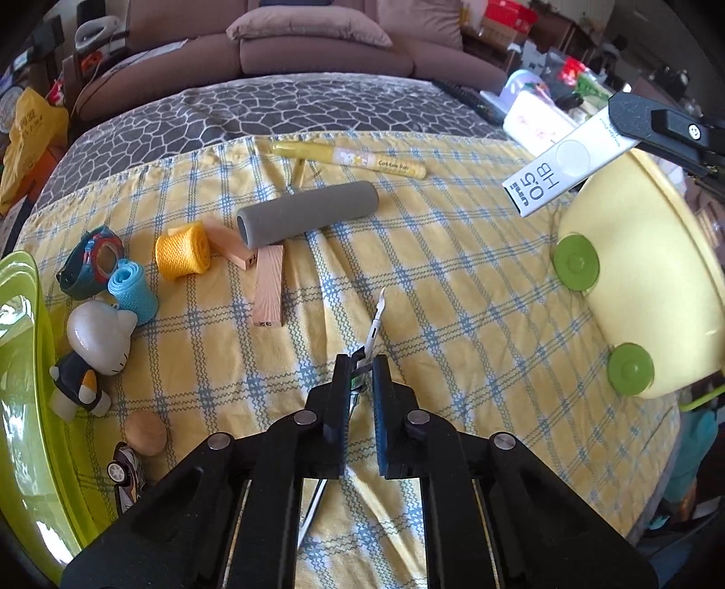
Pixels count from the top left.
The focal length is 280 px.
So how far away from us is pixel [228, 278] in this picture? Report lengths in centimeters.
16.1

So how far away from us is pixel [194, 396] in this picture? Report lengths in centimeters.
12.2

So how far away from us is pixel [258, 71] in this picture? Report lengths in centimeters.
64.0

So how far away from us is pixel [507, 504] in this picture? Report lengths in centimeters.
4.3

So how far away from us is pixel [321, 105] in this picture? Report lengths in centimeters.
31.3

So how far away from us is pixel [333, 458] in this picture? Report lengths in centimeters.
6.6

